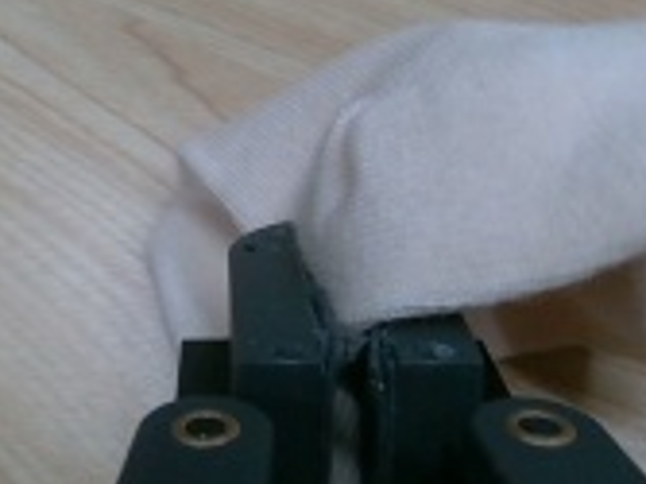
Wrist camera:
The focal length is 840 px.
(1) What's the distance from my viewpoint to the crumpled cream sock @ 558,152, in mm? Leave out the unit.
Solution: 87
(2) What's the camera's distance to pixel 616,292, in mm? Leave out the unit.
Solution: 93
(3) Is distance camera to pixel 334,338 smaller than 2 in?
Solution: No
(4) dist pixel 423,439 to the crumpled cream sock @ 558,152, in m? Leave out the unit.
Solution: 0.032
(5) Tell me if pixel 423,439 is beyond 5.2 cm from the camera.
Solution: Yes
